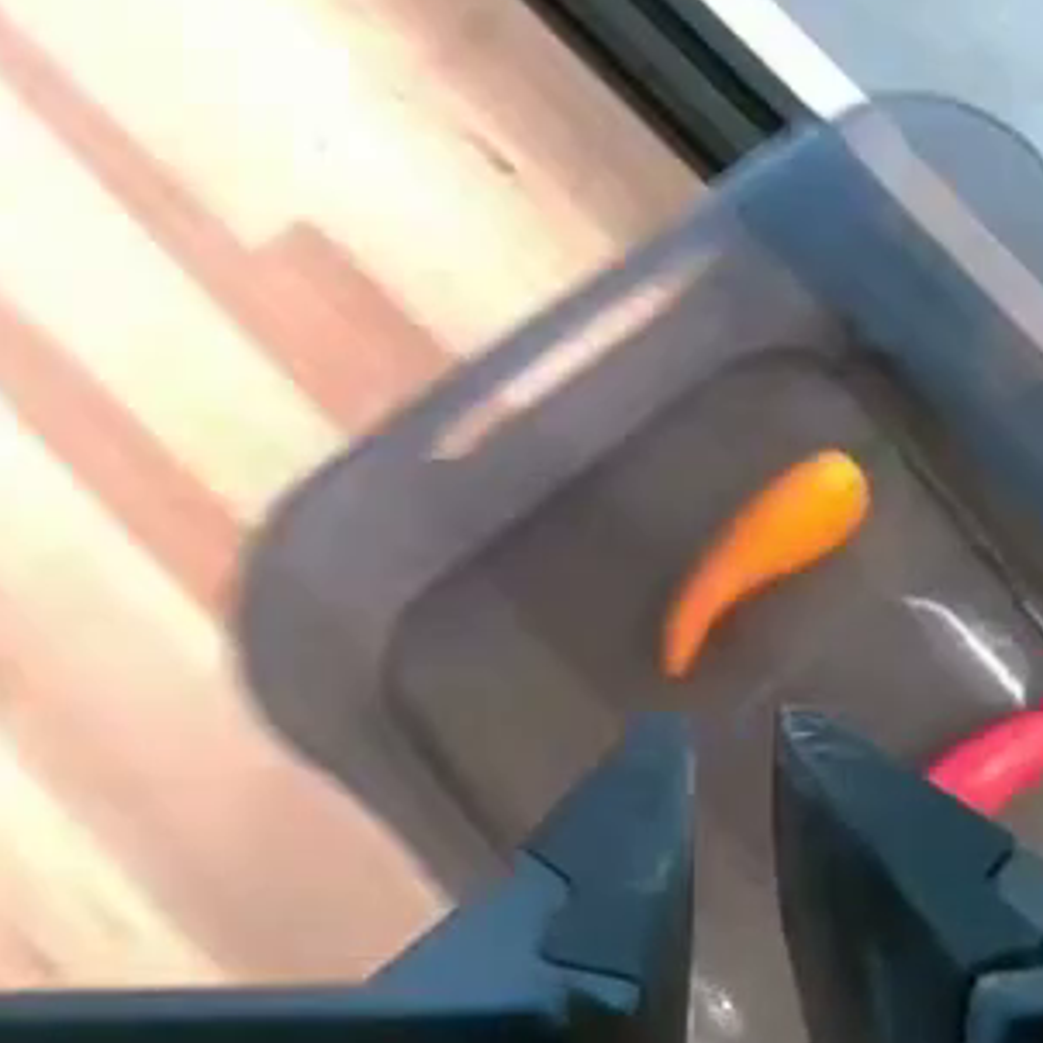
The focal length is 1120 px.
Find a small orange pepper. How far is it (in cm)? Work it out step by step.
Pixel: (806, 512)
Endpoints: (665, 628), (857, 471)
Apparent size = sqrt((857 - 665)^2 + (628 - 471)^2) = 248 px
Physical size ≈ 5.0 cm
Distance from the camera = focal length * physical size / apparent size = 1120 * 5.0 / 248 = 22.6 cm
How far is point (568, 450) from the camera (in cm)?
23.6
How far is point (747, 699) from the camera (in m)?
0.233
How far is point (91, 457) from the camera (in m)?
0.222
